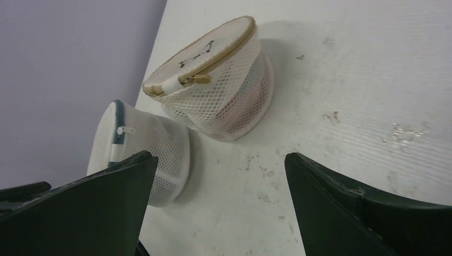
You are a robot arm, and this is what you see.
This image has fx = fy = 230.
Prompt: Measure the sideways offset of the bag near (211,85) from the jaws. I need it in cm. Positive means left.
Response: 1.1

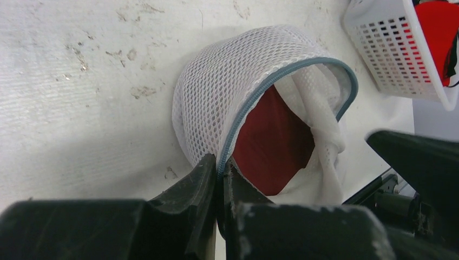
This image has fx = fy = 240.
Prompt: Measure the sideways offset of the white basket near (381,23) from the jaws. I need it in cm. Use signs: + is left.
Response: -22.3

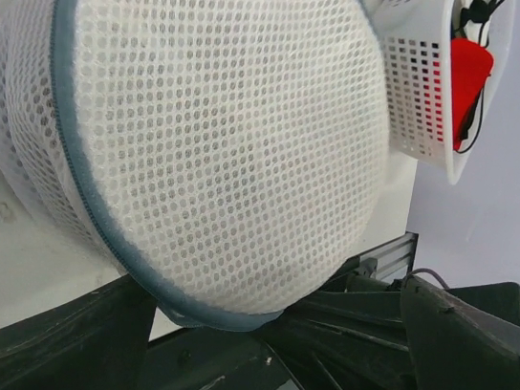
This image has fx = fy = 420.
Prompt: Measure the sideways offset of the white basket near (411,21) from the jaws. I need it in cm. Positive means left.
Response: -13.0

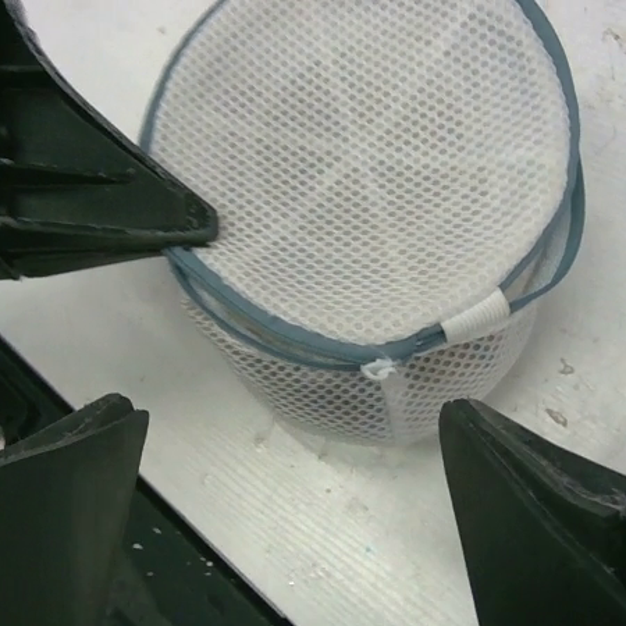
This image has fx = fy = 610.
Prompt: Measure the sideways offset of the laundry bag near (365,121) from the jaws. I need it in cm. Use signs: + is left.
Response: -2.7

